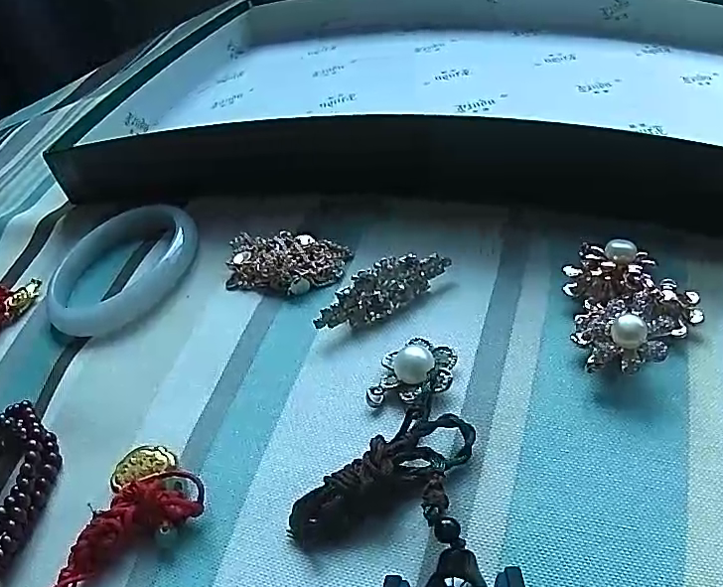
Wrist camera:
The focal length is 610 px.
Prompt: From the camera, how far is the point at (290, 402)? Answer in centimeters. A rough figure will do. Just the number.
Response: 17

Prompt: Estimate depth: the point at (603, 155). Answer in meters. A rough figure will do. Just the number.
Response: 0.18

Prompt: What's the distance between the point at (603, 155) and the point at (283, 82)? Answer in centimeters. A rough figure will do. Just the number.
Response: 22

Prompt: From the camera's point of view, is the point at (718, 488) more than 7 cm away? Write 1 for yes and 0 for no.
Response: 1

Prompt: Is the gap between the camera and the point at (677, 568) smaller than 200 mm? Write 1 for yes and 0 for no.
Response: 1

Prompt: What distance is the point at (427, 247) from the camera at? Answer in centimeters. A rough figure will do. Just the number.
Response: 20

